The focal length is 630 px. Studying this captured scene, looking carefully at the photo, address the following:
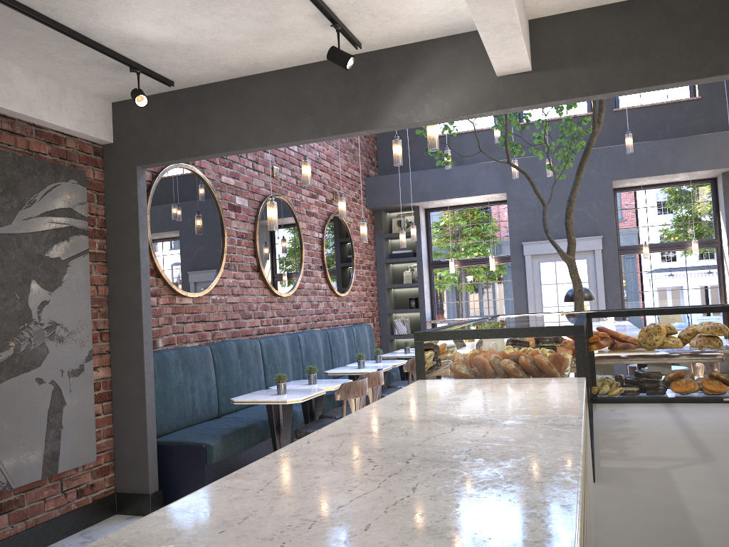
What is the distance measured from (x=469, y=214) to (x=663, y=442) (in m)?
8.46

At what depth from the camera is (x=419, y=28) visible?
12.2ft

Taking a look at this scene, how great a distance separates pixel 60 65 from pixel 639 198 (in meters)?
8.34

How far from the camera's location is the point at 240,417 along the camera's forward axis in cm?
551

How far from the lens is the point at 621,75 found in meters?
3.49

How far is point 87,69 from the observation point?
159 inches

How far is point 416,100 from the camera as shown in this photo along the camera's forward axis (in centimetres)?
388

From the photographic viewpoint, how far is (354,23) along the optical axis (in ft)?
11.8

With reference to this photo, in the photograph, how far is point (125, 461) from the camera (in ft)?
14.9

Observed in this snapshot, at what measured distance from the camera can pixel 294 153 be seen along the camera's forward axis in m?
7.83

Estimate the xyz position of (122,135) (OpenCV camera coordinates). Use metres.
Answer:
(-1.78, -1.05, 4.63)

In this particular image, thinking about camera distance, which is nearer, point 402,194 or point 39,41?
point 39,41

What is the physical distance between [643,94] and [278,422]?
319 inches

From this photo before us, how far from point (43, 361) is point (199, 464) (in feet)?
4.25

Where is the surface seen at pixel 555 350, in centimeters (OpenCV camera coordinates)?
(56, 21, 185)

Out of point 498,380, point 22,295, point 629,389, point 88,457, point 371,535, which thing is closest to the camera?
point 371,535

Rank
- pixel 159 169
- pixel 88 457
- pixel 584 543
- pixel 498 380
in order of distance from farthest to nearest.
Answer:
1. pixel 159 169
2. pixel 88 457
3. pixel 498 380
4. pixel 584 543

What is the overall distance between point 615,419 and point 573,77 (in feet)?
6.40

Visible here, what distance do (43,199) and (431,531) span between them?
4.12m

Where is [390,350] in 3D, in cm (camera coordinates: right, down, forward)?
(43, 118, 1052)

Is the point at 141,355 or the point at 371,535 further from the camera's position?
the point at 141,355

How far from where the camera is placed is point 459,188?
32.1 ft

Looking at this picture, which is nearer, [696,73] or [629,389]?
[629,389]
